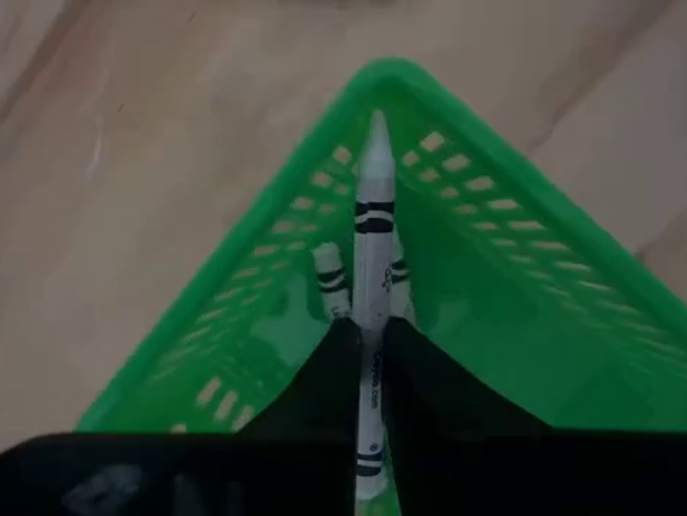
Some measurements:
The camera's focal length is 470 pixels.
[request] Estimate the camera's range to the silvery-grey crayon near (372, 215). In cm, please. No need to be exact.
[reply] It's about 10 cm away.
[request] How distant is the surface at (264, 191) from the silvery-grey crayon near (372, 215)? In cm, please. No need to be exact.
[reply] Around 6 cm.
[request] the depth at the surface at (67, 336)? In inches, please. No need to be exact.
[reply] The depth is 6 in.
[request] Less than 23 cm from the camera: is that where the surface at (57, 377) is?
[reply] Yes.
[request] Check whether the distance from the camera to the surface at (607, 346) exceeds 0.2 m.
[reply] No.
